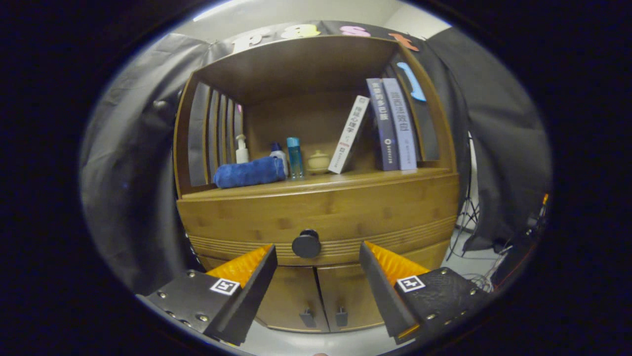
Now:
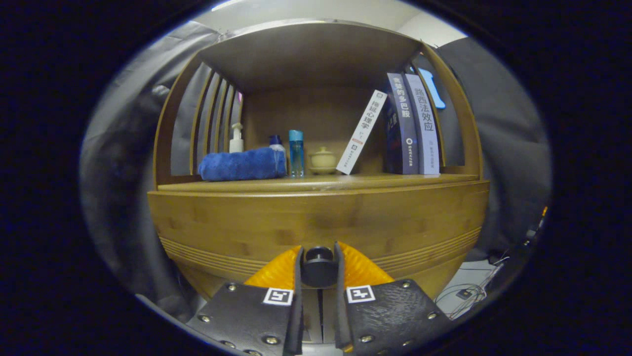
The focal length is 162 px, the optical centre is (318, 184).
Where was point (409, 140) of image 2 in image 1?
[387, 141]
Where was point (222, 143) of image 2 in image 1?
[230, 153]
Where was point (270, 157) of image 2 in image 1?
[271, 165]
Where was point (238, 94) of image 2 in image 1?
[237, 106]
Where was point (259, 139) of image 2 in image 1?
[262, 145]
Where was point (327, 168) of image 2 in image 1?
[322, 169]
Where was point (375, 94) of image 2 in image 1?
[358, 100]
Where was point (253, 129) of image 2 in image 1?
[255, 137]
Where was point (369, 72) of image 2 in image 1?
[354, 76]
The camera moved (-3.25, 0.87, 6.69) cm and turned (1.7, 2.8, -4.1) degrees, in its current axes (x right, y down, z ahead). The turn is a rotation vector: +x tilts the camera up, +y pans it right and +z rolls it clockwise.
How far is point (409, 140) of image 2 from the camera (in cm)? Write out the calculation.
In image 1: (387, 141)
Lens distortion: too large to triangulate
Estimated depth ~ 27.5 cm
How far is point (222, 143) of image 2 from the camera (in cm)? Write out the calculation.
In image 1: (230, 153)
Lens distortion: too large to triangulate
Estimated depth ~ 39.5 cm
